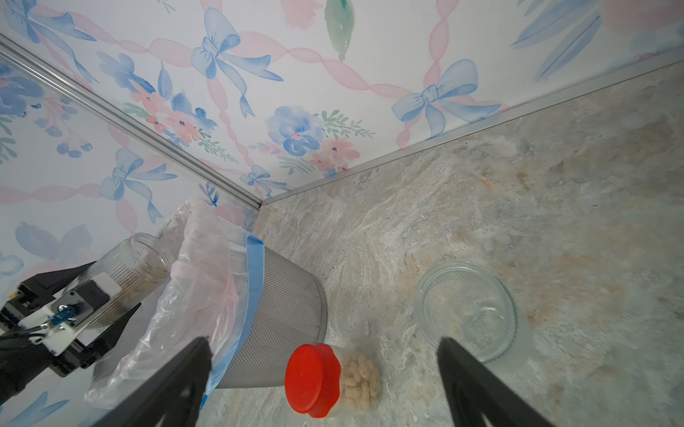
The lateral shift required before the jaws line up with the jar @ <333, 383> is 6 mm right.
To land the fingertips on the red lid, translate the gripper 19 mm left, 192 mm down and 108 mm forward.
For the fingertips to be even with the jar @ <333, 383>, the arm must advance 101 mm.
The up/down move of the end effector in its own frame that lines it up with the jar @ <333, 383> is 196 mm down.
